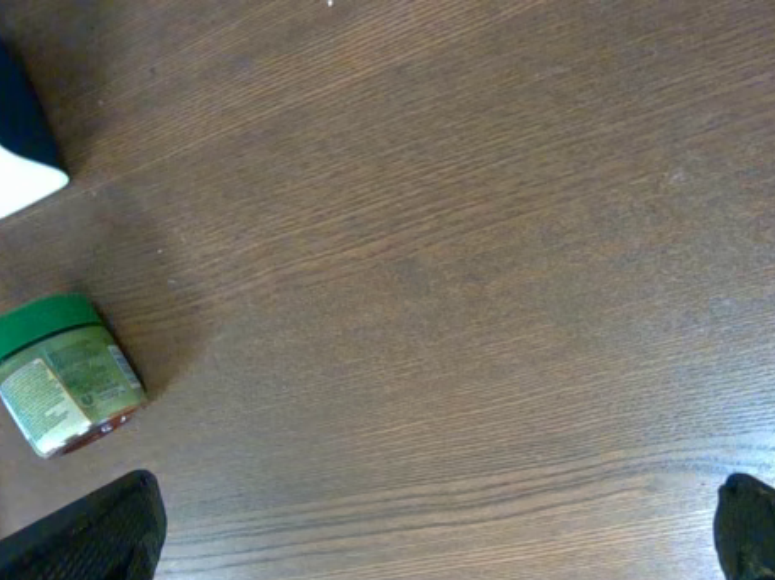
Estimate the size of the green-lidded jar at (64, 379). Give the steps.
Real size ≈ 8.8 cm
Edges: (21, 307), (99, 436)
Size in the image = √((99 − 21)² + (436 − 307)²) = 151 px
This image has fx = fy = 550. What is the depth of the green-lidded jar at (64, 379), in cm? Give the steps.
Depth = focal length × real size ÷ size in the image = 550 × 8.8 ÷ 151 = 32.1 cm
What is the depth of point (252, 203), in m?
0.338
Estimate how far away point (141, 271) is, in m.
0.361
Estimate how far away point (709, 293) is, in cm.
29.0
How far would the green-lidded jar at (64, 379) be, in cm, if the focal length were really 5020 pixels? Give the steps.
Depth = focal length × real size ÷ size in the image = 5020 × 8.8 ÷ 151 = 292.6 cm
